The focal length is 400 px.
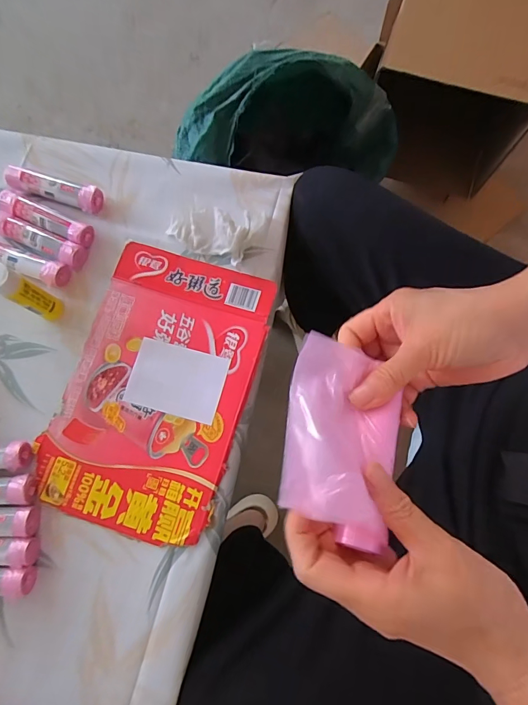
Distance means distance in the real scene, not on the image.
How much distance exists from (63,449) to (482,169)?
2.930 ft

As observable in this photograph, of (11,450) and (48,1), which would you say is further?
(48,1)

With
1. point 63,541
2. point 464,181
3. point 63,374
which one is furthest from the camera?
point 464,181

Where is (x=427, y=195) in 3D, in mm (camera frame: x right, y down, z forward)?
(370, -354, 915)

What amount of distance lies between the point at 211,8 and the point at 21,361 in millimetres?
1439

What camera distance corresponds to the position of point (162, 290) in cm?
48.5

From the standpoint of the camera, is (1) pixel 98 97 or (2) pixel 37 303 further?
(1) pixel 98 97

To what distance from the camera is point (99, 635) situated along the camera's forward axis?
1.317 ft

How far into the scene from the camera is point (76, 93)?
1.022m

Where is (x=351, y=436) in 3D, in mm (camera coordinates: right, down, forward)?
(52, 51, 239)

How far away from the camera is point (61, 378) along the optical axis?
1.534 ft

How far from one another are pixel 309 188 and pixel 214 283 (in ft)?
0.538

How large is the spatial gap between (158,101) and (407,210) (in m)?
0.908

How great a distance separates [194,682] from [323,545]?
0.303 metres

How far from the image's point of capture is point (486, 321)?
228 millimetres

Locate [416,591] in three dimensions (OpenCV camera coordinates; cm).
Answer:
(7.5, 11.8, 19.5)

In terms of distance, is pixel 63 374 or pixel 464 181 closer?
pixel 63 374

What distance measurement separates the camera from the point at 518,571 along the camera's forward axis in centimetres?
27.7

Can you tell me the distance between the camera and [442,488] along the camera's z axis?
15.59 inches

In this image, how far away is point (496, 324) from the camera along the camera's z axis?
0.227 m

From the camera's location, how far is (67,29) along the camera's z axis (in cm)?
121.8

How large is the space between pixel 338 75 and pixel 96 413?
55.5 cm

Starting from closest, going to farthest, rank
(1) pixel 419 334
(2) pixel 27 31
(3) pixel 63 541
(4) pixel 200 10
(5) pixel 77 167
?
(1) pixel 419 334 < (3) pixel 63 541 < (5) pixel 77 167 < (2) pixel 27 31 < (4) pixel 200 10
